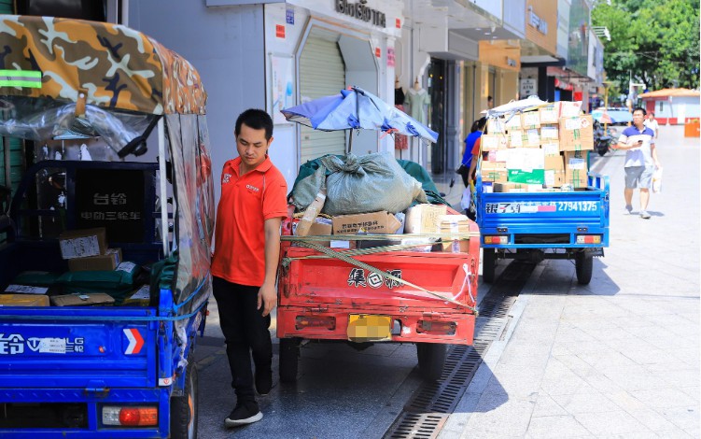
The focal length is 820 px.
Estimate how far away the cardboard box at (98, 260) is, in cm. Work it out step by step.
Edge pixels: (69, 269), (122, 256)
Real span ≈ 36.2 cm
Span in pixels = √((122 - 69)² + (269 - 256)²) = 55 px
Distance from the camera = focal length · real span / span in pixels = 820 · 36.2 / 55 = 539.7 cm
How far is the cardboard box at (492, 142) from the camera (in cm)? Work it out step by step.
Edge pixels: (480, 142), (507, 143)
Real span ≈ 33.5 cm
Span in pixels = √((507 - 480)² + (143 - 142)²) = 27 px
Distance from the camera = focal length · real span / span in pixels = 820 · 33.5 / 27 = 1017.4 cm
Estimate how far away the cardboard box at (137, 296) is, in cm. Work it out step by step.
Edge pixels: (123, 301), (150, 301)
Real span ≈ 16.3 cm
Span in pixels = 150 - 123 = 27 px
Distance from the camera = focal length · real span / span in pixels = 820 · 16.3 / 27 = 495.0 cm
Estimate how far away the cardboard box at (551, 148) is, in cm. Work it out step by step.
Edge pixels: (540, 146), (559, 146)
Real span ≈ 22.9 cm
Span in pixels = 559 - 540 = 19 px
Distance from the camera = focal length · real span / span in pixels = 820 · 22.9 / 19 = 988.3 cm
